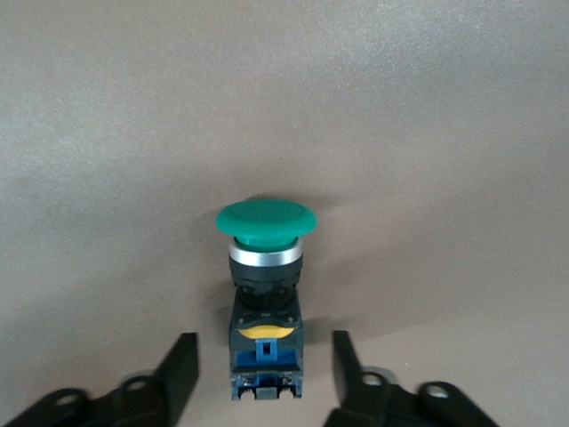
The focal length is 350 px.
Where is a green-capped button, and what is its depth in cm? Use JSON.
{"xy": [263, 224], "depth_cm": 12.4}
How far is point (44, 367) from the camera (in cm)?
16.8
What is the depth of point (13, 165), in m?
0.141
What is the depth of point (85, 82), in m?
0.134
